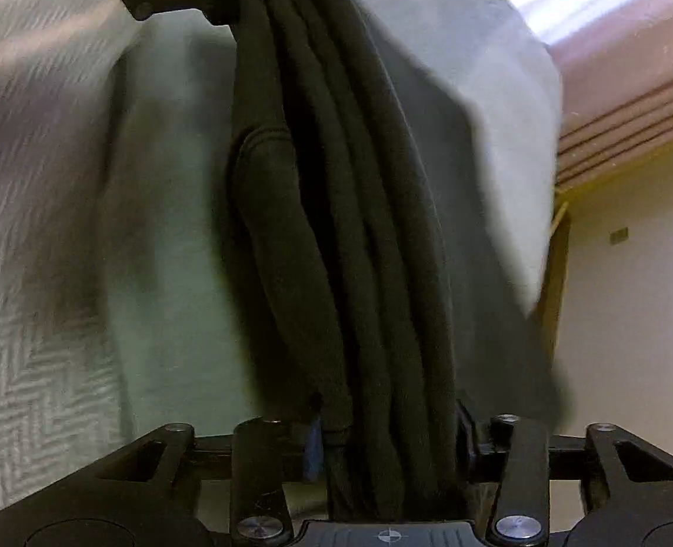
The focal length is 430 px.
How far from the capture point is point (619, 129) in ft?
5.212

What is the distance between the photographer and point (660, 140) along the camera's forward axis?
1500mm

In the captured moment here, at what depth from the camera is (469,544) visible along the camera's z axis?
0.052 meters

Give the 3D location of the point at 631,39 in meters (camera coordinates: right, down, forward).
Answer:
(1.136, -0.969, 1.302)

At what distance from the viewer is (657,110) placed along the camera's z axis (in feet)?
4.670

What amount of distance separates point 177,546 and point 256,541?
0.012m

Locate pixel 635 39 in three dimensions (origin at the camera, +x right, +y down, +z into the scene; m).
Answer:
(1.153, -0.968, 1.294)

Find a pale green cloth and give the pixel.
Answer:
(166, 218)

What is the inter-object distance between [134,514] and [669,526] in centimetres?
8.3

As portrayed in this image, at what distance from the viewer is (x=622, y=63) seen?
139.7 centimetres

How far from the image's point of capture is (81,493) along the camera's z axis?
0.061 metres

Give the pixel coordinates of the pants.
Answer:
(343, 218)

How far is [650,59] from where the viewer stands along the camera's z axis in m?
1.303

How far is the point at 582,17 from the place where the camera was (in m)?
1.370

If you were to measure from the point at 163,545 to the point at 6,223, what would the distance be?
0.702 ft
